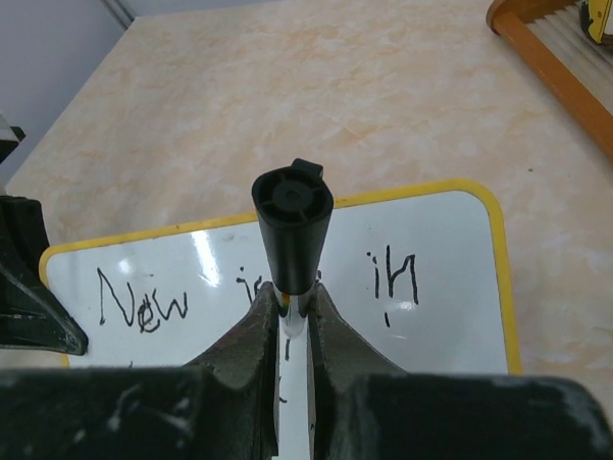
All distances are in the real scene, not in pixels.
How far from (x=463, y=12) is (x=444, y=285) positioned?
408 millimetres

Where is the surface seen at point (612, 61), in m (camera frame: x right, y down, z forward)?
(0.274, -0.150, 0.355)

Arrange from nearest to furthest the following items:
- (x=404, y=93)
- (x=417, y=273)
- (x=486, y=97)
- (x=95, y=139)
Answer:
1. (x=417, y=273)
2. (x=486, y=97)
3. (x=404, y=93)
4. (x=95, y=139)

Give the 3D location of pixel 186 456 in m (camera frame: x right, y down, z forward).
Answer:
(-0.012, 0.023, 0.039)

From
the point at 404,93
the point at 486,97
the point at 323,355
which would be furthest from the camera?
the point at 404,93

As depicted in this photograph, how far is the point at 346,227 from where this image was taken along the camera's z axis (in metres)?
0.208

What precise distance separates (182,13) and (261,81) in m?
0.316

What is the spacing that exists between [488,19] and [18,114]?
74.2 cm

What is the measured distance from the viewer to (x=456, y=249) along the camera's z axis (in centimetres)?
19.2

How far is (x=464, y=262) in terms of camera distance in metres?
0.192

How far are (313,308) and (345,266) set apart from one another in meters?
0.089

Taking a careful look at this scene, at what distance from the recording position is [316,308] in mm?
121

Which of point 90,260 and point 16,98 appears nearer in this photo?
point 90,260

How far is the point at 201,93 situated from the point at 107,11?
0.400m

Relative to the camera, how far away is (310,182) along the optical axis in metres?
0.070

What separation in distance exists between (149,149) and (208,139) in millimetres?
98

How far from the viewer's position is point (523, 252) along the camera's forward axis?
309 millimetres

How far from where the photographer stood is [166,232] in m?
0.244

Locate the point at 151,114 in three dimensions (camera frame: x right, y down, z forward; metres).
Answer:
(-0.231, -0.172, 0.597)

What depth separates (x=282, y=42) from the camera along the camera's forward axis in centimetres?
57.0

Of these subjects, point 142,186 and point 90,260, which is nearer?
point 90,260

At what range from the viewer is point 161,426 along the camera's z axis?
3.4 cm

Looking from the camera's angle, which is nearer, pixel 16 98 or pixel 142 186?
pixel 142 186
